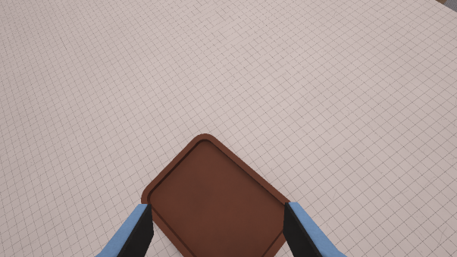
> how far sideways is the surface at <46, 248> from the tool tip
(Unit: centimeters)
16 cm to the left, roughly.
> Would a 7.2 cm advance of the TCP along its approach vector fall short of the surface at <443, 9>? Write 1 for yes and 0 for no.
1
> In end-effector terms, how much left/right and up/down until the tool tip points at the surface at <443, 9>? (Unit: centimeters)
About 26 cm to the right and 15 cm up.
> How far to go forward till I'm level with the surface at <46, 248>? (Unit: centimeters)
The surface at <46, 248> is 8 cm ahead.
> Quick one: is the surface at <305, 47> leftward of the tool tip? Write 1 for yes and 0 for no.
0
